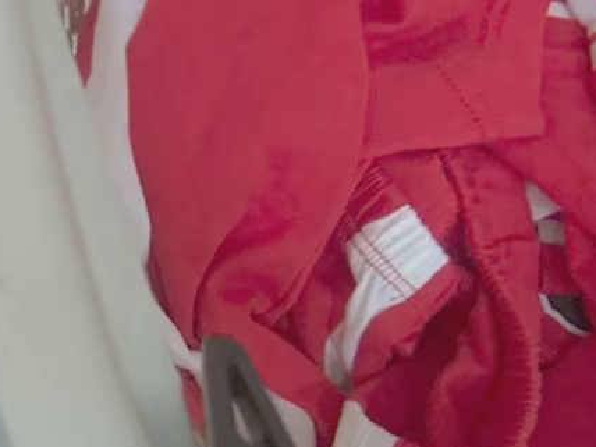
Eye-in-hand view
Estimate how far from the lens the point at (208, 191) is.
0.179 metres.
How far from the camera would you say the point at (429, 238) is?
0.197 metres.
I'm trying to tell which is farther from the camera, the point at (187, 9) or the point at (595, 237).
The point at (595, 237).
